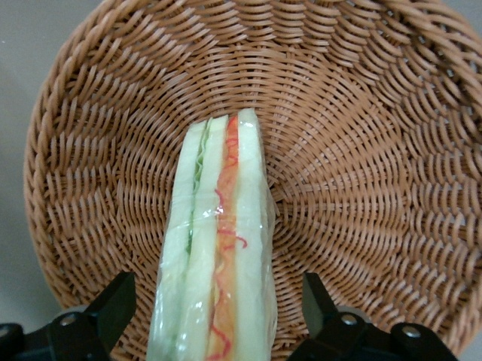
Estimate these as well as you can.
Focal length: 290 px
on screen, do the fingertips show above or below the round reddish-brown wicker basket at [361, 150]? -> In the picture, the fingertips are below the round reddish-brown wicker basket at [361, 150].
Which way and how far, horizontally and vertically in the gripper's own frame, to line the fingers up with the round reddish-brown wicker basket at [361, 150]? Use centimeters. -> Move the gripper 9.2 cm to the right and 6.9 cm up.
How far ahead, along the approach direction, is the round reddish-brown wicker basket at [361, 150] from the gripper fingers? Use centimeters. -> 4.2 cm ahead.
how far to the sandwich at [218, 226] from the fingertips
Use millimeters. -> Distance is 39 mm.
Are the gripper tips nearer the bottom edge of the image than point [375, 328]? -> No.
